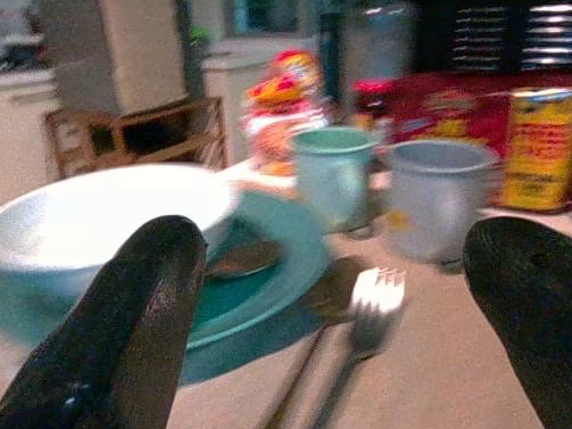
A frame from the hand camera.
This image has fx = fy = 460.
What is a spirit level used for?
A spirit level is used to check whether a surface is perfectly horizontal or vertical.
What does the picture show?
A gripper's dark fingers reach over a table set with a bowl, plates, cutlery and two mugs, with food packages behind them.
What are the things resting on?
They are on a light-coloured tabletop.
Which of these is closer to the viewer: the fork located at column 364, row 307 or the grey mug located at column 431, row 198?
fork
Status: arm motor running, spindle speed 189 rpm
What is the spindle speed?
The spindle speed is 189 rpm.
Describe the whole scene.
A slightly blurry view shows a light tabletop with a white bowl on teal plates, some cutlery, and a green and a grey mug. Red and yellow packages stand behind the mugs, and a wooden rack is at the back left. Two dark gripper fingers frame the view from the bottom.
